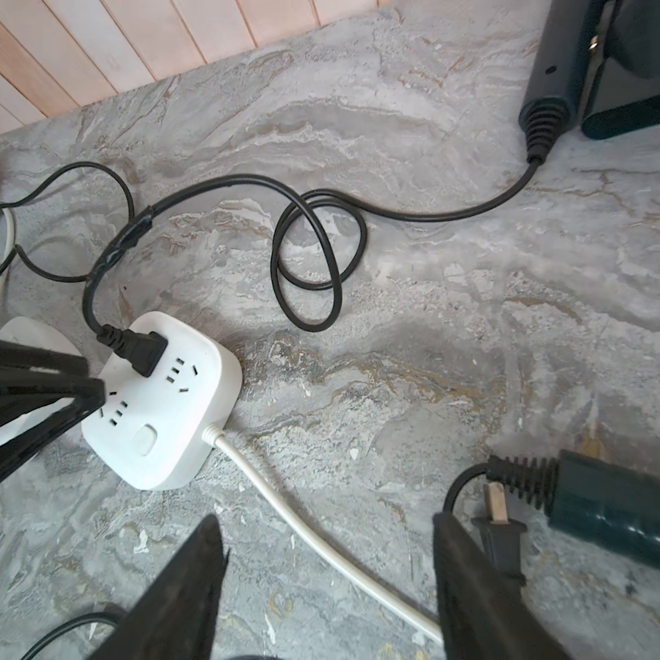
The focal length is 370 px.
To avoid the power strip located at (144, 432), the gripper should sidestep right.
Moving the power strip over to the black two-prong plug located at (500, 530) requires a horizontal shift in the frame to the right.
